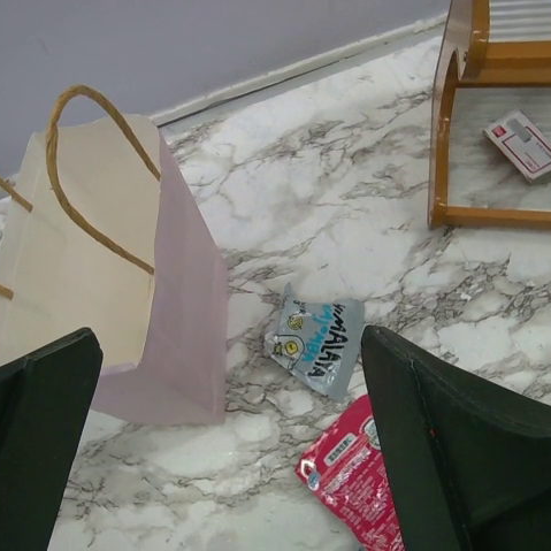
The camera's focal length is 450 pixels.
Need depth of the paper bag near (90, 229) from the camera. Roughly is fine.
The paper bag near (90, 229) sits about 18 cm away.
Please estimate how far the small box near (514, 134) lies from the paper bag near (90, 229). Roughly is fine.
They're about 43 cm apart.
